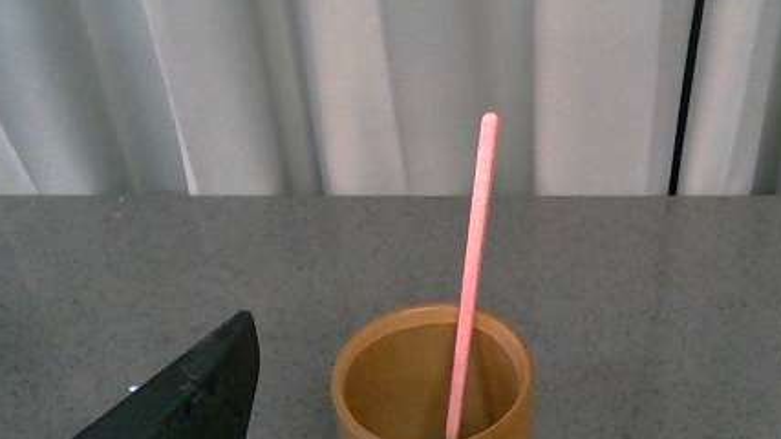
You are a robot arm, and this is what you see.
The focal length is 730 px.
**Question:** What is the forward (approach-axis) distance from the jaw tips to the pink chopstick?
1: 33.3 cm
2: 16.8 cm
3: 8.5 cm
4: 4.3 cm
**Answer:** 2

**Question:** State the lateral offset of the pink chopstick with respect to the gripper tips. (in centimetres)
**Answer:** left: 1.5 cm

